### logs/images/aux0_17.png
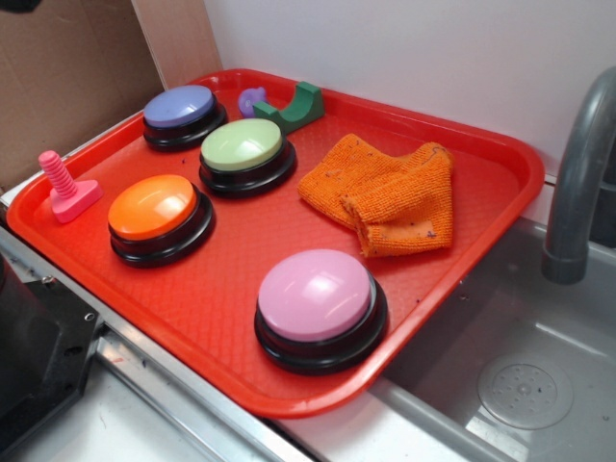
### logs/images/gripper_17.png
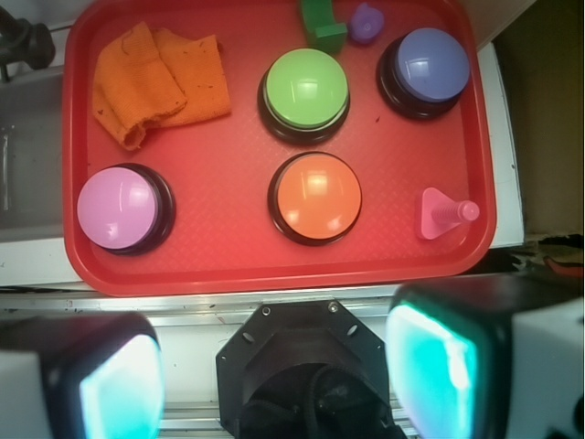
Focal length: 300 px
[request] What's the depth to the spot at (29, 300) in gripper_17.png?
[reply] 29.2cm
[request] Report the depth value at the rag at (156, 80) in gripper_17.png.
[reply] 27.0cm
